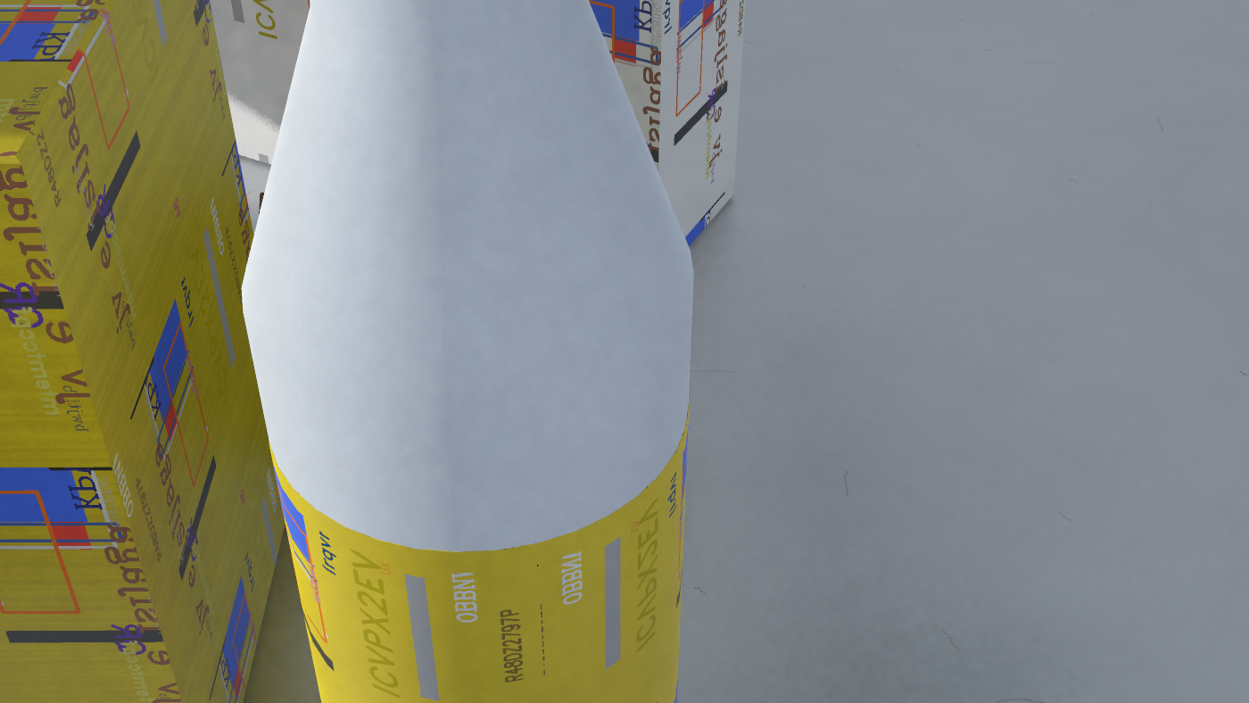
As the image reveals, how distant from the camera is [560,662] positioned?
0.206 meters

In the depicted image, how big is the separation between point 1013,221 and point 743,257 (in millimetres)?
86

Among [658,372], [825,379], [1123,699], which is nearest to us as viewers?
[658,372]

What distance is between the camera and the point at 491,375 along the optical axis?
173 mm

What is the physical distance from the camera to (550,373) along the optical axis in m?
0.175

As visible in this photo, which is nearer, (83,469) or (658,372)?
(658,372)

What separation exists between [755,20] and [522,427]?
40.7 cm

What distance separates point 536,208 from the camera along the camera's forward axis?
168 mm

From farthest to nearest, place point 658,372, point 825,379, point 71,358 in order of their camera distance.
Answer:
1. point 825,379
2. point 71,358
3. point 658,372

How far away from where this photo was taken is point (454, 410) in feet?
0.570

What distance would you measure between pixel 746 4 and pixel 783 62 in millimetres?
47

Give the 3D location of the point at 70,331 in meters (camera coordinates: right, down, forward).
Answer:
(-0.080, -0.003, 0.212)

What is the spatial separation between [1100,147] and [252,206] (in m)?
0.275

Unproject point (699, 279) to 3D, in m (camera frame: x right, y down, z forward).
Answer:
(0.022, -0.021, 0.428)

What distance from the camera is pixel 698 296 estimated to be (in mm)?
422

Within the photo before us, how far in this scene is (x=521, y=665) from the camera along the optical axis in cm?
20.4

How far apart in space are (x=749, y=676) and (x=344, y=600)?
136 mm

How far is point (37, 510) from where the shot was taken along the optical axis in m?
0.235

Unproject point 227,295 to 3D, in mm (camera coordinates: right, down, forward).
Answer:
(-80, -11, 298)

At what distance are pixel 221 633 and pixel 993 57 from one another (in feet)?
1.183

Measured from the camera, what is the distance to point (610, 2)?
1.234 ft

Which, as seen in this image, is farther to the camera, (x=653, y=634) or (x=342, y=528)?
(x=653, y=634)

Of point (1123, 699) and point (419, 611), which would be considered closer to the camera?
point (419, 611)
